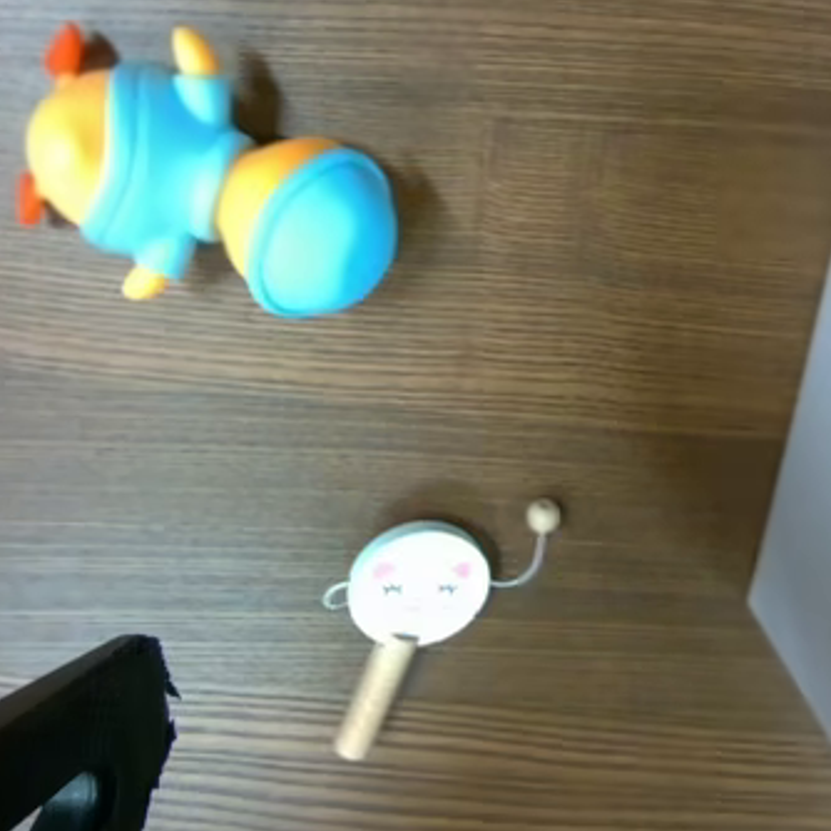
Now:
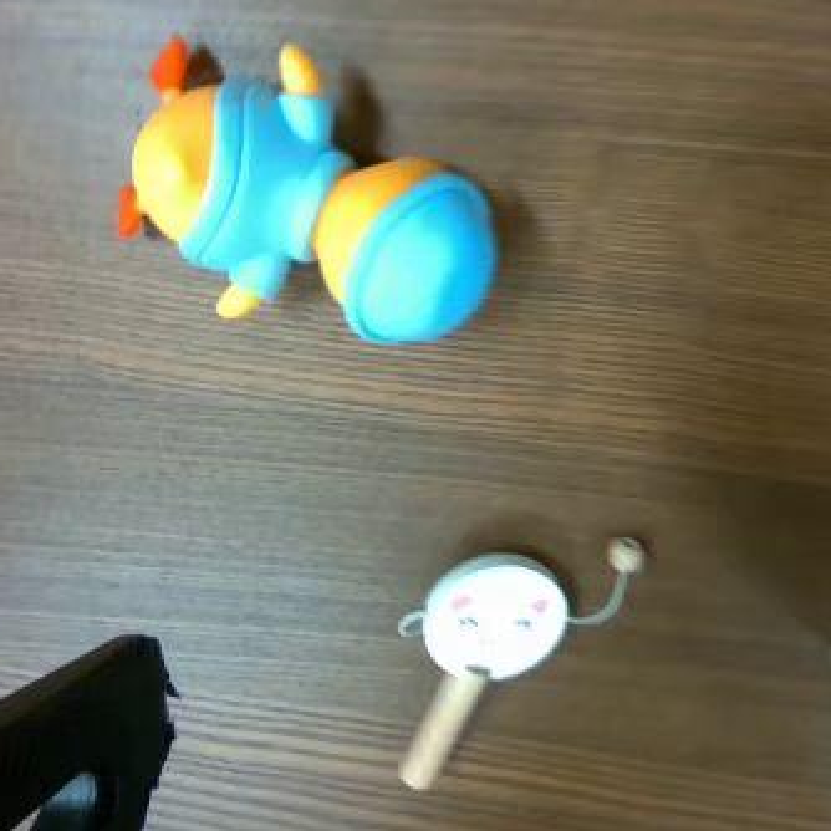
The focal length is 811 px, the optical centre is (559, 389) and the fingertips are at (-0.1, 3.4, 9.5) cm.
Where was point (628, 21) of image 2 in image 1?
[516, 0]
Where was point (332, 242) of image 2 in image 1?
[233, 219]
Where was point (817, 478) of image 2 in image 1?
[722, 432]
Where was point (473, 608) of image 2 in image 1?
[396, 575]
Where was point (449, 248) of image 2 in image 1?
[350, 221]
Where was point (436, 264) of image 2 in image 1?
[337, 237]
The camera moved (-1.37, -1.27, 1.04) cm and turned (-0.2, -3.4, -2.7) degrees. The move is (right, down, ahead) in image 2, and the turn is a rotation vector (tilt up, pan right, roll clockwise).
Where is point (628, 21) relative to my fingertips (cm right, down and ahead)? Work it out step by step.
Same point in image 1: (516, 0)
Lens distortion: small
Without the rotation = (516, 0) rotated by (0.2, 3.4, 2.7) degrees = (583, -4)
Parallax in x = 583 − 628 = -45 px
Pixels from centre = 583 − 559 = 24 px
Depth = (focal length × move right − pixels from centre × move ahead) ÷ parallax = (811 × (-1.37) − 24 × 1.04) ÷ (-45) = (-1111.07 − 24.96) ÷ (-45) = -1136.03 ÷ (-45) = 25.2 cm
Right of the camera = (x − centre x) × depth ÷ focal length = (628 − 559) × 25.2 ÷ 811 = 2.1 cm
Down from the camera = (y − centre y) × depth ÷ focal length = (21 − 389) × 25.2 ÷ 811 = -11.4 cm
Offset = (right, down, depth) − fingertips = (2.1, -11.4, 25.2) − (-0.1, 3.4, 9.5) = (2.2, -14.8, 15.7) cm
Would the fingertips close on that exact spot? no
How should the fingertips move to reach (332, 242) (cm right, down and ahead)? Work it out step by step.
Same point in image 1: (233, 219)
Lens distortion: small
Without the rotation = (233, 219) rotated by (0.2, 3.4, 2.7) degrees = (296, 206)
Parallax in x = 296 − 332 = -36 px
Pixels from centre = 296 − 559 = -263 px
Depth = (focal length × move right − pixels from centre × move ahead) ÷ parallax = (811 × (-1.37) − (-263) × 1.04) ÷ (-36) = (-1111.07 − (-273.52)) ÷ (-36) = -837.55 ÷ (-36) = 23.3 cm
Right of the camera = (x − centre x) × depth ÷ focal length = (332 − 559) × 23.3 ÷ 811 = -6.5 cm
Down from the camera = (y − centre y) × depth ÷ focal length = (242 − 389) × 23.3 ÷ 811 = -4.2 cm
Offset = (right, down, depth) − fingertips = (-6.5, -4.2, 23.3) − (-0.1, 3.4, 9.5) = (-6.4, -7.6, 13.8) cm
Would the fingertips close on that exact spot? no
